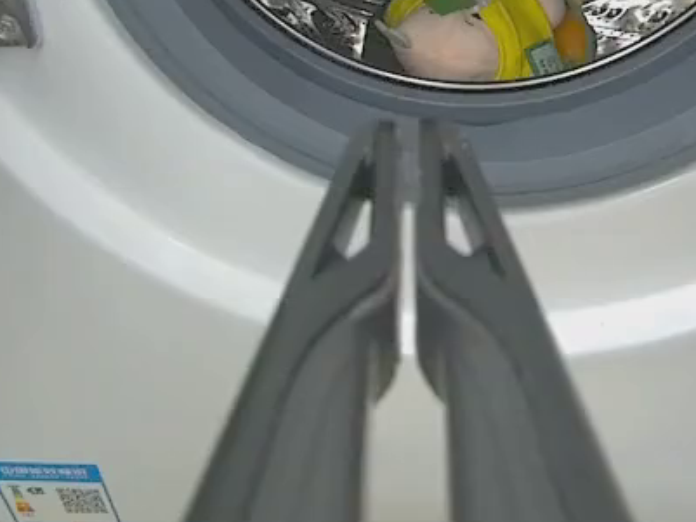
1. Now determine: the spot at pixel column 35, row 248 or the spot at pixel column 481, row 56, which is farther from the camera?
spot at pixel column 481, row 56
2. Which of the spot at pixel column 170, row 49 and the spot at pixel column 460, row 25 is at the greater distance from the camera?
spot at pixel column 460, row 25
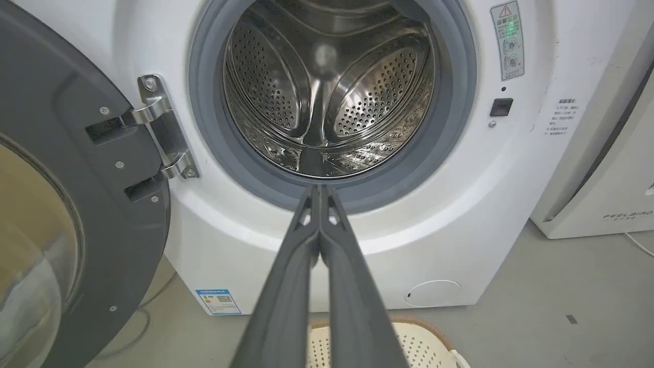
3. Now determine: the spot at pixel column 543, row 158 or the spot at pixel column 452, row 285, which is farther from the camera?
spot at pixel column 452, row 285
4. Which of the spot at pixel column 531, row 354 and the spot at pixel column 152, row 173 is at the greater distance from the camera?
spot at pixel column 531, row 354
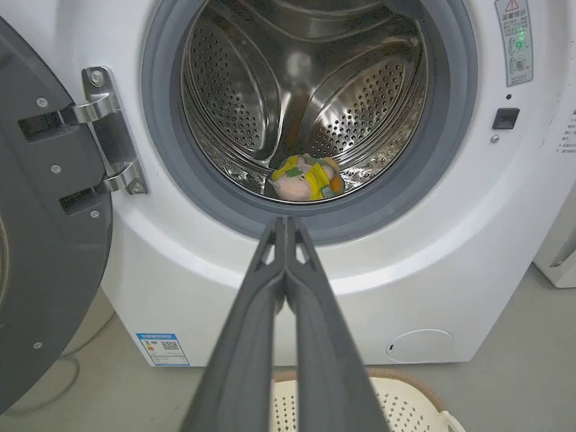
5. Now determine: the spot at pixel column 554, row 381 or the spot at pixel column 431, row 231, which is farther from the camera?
spot at pixel column 554, row 381
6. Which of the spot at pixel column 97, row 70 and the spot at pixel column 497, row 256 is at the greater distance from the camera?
spot at pixel column 497, row 256
